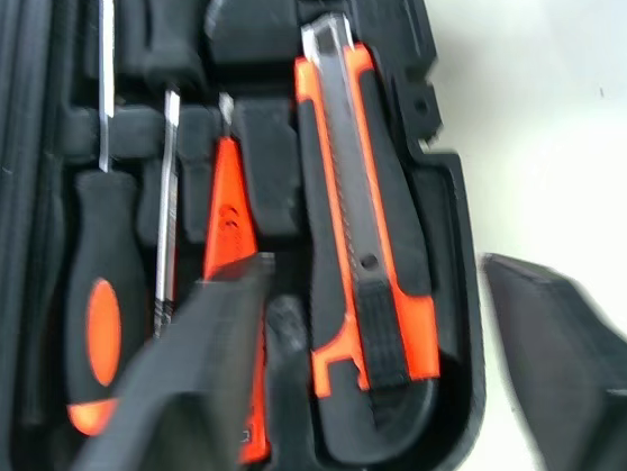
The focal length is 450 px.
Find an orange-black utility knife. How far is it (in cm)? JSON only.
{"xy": [363, 256], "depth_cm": 14.4}
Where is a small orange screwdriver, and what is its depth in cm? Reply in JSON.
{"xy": [232, 226], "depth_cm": 14.8}
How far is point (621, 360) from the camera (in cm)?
6.6
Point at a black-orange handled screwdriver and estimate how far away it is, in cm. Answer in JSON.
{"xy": [93, 311], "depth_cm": 13.3}
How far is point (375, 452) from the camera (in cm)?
12.5
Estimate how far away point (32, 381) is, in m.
0.129
